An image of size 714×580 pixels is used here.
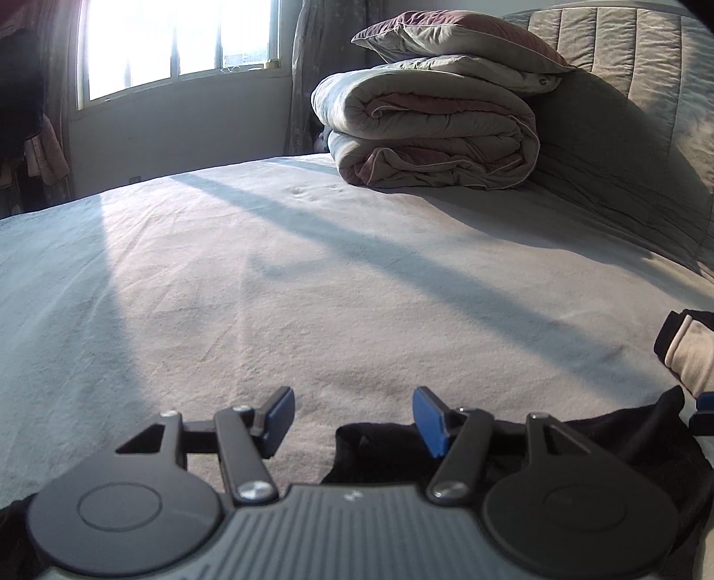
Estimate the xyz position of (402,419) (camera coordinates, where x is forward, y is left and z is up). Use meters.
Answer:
(0.195, -0.031, -0.064)

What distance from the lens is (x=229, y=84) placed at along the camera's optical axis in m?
1.605

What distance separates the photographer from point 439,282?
32.8cm

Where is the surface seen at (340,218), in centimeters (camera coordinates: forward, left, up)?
(49.0, 1.6, 14.5)

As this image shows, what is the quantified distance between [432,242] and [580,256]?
226 millimetres

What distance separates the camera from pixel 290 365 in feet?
0.764

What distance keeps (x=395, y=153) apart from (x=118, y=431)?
2.170 feet

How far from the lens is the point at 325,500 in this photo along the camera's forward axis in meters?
0.057

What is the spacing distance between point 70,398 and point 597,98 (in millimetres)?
1086

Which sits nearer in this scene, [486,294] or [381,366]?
[381,366]

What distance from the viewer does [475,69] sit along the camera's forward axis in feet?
1.807

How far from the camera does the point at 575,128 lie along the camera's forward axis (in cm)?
60.7

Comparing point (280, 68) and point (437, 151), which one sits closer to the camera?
point (437, 151)

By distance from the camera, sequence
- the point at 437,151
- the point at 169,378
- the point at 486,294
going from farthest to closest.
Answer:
the point at 437,151, the point at 486,294, the point at 169,378

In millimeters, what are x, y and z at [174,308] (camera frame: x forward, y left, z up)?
(291, 171, 6)

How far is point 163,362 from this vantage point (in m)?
0.230

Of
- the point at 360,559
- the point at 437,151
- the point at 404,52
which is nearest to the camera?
the point at 360,559

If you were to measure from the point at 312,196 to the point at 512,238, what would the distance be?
0.362 m

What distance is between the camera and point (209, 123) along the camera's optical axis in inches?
66.47

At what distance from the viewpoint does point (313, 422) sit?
7.62 inches

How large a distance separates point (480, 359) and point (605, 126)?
76.2 cm

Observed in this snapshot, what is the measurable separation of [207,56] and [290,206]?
197.8 cm
